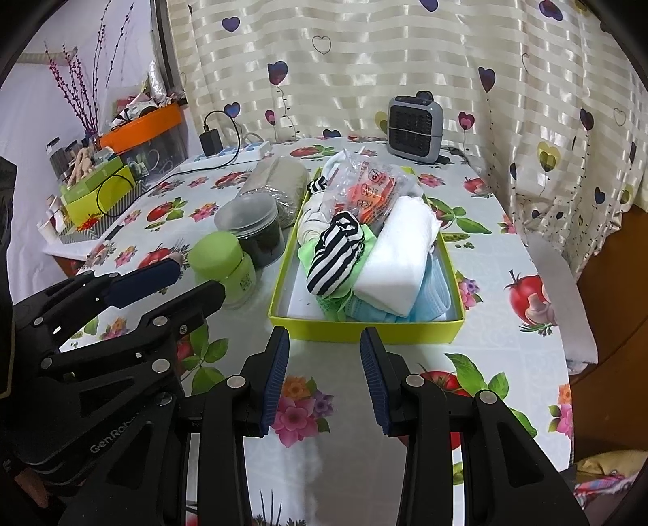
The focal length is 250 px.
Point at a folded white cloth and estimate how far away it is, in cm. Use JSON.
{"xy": [399, 251], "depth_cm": 18.9}
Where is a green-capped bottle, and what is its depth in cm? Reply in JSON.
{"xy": [225, 263], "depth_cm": 19.8}
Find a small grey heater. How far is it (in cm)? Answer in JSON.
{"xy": [413, 123], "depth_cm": 39.0}
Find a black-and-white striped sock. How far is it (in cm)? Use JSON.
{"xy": [333, 254], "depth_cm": 19.1}
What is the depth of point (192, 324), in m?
0.108
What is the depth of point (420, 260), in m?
0.185
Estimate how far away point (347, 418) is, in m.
0.154
